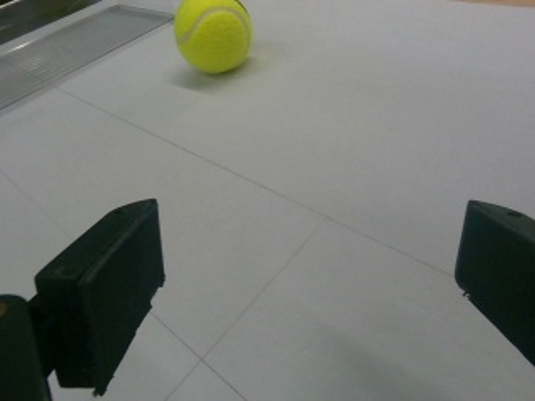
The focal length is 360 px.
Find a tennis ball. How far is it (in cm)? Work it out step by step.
Pixel: (213, 20)
Endpoints: (176, 36), (249, 36)
Size in the image = 249 - 176 = 73 px
True size ≈ 6.0 cm
Depth = focal length * true size / size in the image = 360 * 6.0 / 73 = 29.6 cm
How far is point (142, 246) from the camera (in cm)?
8.3
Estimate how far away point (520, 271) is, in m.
0.075
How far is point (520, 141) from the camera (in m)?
0.214
